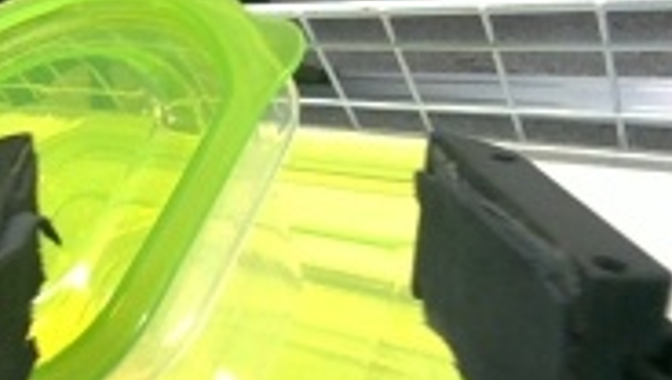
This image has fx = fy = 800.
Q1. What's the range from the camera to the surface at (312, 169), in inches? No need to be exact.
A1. Around 8 inches.

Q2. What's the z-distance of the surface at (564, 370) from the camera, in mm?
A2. Around 77 millimeters.

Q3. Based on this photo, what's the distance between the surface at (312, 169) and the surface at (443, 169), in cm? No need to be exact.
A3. Around 10 centimeters.

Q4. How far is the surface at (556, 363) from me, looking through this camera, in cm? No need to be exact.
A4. Around 8 centimeters.

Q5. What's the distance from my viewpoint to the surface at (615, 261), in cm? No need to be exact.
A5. Around 8 centimeters.

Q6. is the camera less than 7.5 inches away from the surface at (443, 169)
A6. Yes.

